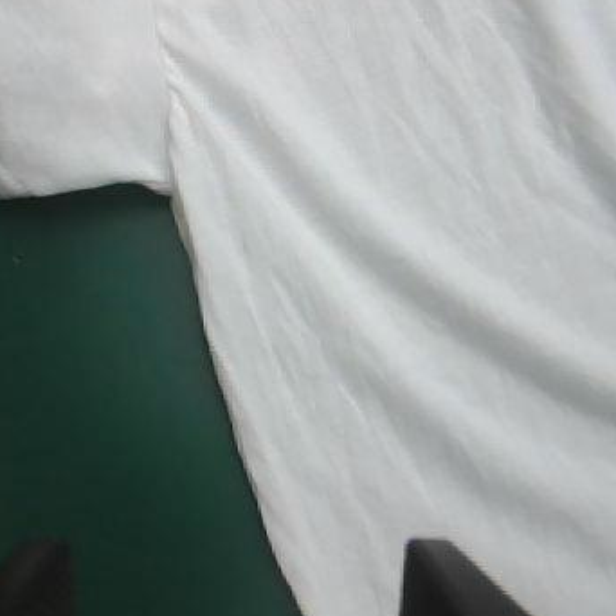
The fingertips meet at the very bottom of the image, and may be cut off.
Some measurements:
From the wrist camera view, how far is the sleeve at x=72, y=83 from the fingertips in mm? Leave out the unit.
246

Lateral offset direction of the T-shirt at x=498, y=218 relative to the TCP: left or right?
right

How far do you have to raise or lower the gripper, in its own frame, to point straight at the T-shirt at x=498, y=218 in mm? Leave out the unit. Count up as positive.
+10

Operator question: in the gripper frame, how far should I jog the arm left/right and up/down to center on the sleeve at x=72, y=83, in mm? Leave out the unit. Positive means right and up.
(-58, +54)

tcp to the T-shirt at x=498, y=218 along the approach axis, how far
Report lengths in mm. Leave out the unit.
211

